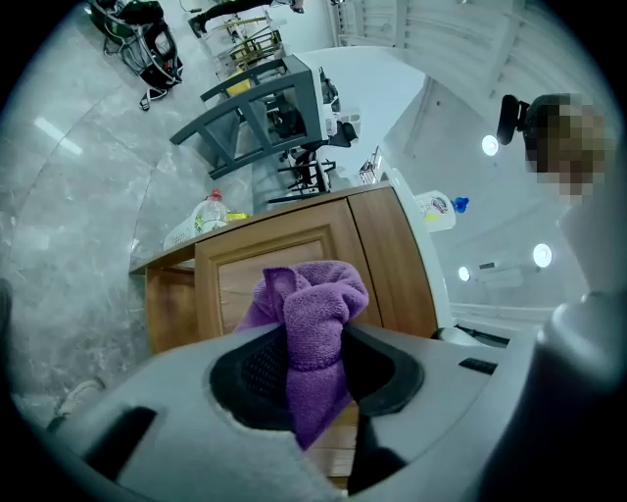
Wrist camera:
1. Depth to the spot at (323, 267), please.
113 mm.
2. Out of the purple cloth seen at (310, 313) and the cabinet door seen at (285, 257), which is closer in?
The purple cloth.
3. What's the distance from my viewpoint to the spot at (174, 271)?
355 mm.
